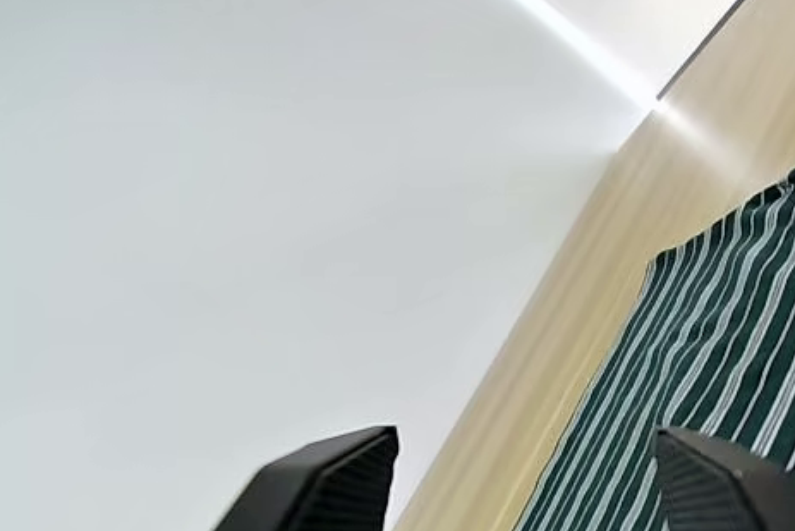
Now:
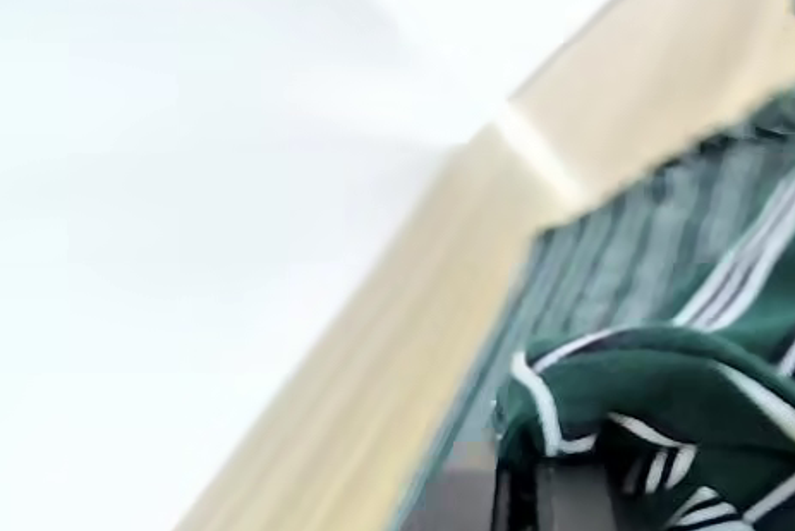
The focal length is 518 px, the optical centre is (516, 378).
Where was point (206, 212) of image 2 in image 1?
[393, 263]
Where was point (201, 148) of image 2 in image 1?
[386, 210]
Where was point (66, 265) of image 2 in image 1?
[296, 323]
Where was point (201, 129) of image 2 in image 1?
[385, 194]
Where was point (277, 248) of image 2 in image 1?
[449, 286]
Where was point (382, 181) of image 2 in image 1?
[535, 208]
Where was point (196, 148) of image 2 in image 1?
[382, 211]
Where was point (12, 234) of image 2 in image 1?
[259, 303]
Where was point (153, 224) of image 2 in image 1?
[355, 280]
